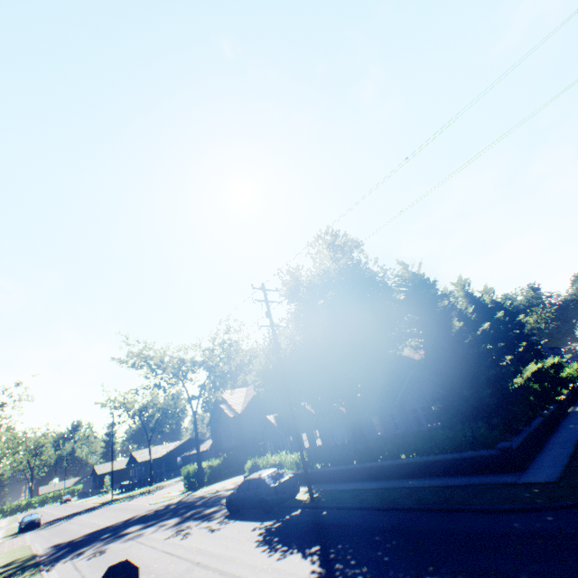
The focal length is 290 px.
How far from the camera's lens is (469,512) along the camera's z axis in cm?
862

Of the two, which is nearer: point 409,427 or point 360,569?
point 360,569

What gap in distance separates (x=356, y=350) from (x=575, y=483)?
9.96 metres

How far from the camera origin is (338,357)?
1566cm

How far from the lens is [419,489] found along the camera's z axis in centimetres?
1148

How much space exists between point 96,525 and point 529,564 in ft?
106

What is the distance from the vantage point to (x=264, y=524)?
12727mm

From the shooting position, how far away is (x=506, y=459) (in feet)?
35.5

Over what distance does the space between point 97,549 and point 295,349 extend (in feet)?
52.2

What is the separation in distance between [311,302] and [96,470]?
93.2 meters

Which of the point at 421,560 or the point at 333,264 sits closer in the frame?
the point at 421,560

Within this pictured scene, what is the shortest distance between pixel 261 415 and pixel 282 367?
103 feet

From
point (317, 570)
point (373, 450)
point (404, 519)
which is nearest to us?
point (317, 570)

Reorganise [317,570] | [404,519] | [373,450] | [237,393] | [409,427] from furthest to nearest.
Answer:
1. [237,393]
2. [409,427]
3. [373,450]
4. [404,519]
5. [317,570]

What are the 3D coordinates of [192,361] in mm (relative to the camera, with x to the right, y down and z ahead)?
(-13188, 9968, 39625)

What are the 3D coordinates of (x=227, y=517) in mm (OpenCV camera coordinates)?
(-3368, 12415, 15734)

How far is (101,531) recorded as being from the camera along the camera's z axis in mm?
21328

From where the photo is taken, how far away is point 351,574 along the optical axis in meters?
6.98

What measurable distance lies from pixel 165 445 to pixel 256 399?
119ft

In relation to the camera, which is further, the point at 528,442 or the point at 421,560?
the point at 528,442

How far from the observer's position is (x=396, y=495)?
1148 cm

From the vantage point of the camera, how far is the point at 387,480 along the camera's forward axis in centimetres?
1388

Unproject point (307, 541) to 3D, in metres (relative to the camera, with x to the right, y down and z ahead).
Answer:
(0.62, 8.42, 9.64)
